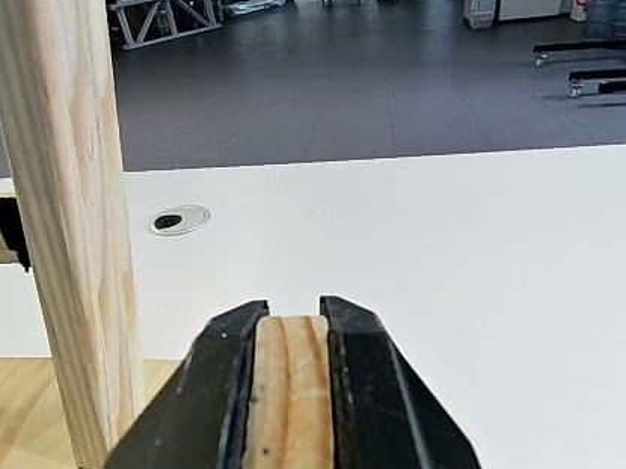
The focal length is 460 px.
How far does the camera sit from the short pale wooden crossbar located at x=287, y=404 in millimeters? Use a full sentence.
From the viewpoint of this photo, the short pale wooden crossbar located at x=287, y=404 is 68 millimetres away.
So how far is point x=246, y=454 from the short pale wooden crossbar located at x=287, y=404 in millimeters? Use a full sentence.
The distance of point x=246, y=454 from the short pale wooden crossbar located at x=287, y=404 is about 10 millimetres.
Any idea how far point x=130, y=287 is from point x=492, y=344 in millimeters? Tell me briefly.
Straight-line distance, point x=130, y=287 to point x=492, y=344: 214 millimetres.
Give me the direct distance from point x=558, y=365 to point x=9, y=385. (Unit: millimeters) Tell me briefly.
Point x=558, y=365 and point x=9, y=385 sit about 312 millimetres from each other.
